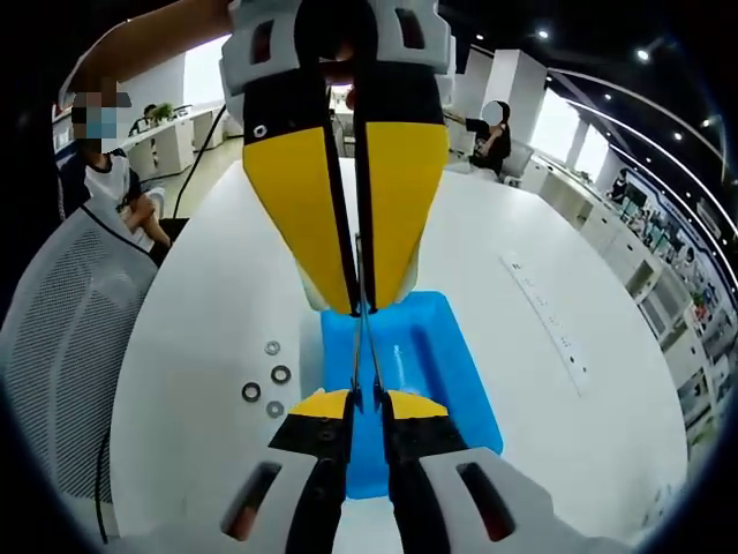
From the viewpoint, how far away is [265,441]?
15.6cm

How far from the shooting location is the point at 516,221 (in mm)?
552

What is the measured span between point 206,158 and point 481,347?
3.861m

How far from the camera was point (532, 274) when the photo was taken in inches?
15.29

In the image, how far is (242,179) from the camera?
0.483m

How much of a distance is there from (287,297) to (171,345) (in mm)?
152

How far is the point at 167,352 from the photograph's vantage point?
7.25 inches

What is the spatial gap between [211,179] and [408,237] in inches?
113.92

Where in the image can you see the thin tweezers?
(373, 343)

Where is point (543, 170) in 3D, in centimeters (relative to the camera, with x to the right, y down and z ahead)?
(201.9, -131.2, 212.1)

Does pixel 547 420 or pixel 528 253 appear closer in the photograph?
pixel 547 420

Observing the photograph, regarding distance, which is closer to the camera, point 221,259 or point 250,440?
point 250,440

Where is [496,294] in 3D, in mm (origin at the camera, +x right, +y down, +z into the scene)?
(186, 19, 331)

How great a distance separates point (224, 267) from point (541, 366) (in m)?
0.440

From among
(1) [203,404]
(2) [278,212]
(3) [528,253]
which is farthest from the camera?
(3) [528,253]

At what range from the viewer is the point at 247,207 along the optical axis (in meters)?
0.397

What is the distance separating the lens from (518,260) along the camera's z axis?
41.1cm

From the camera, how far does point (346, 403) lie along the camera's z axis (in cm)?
8.9
